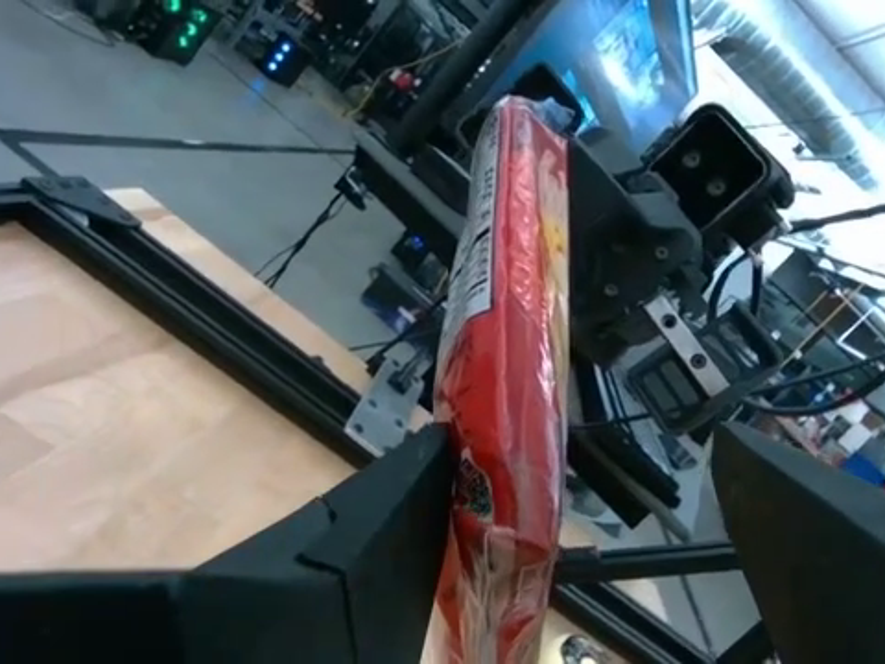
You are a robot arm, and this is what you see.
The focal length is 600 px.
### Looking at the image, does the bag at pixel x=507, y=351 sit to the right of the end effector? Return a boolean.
false

